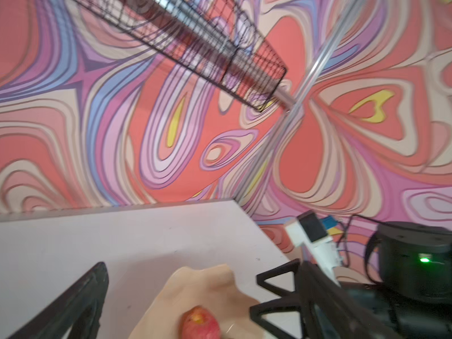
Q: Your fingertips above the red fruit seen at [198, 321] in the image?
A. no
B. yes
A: B
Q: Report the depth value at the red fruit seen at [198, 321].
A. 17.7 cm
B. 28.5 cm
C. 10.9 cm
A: B
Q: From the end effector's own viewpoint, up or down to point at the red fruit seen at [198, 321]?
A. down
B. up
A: A
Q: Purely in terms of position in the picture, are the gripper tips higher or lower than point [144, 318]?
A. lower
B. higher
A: B
